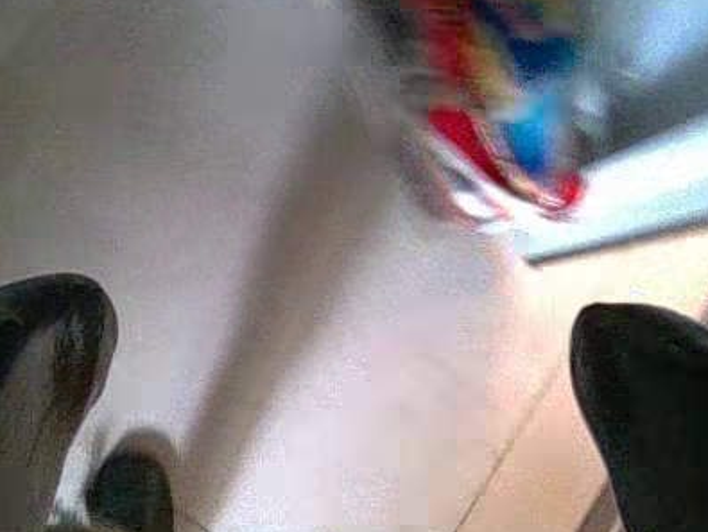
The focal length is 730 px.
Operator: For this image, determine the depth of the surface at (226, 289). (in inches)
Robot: 25.1 inches from the camera.
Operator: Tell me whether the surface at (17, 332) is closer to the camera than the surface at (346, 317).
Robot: yes
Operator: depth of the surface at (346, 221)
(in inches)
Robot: Its depth is about 26.1 inches.
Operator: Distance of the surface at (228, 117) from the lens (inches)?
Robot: It's roughly 25.3 inches from the lens.
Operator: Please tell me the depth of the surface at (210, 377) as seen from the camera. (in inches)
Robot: Approximately 25.0 inches.
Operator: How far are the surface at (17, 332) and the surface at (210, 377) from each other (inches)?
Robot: About 22.8 inches, straight-line.
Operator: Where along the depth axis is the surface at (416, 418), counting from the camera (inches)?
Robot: Around 26.5 inches.
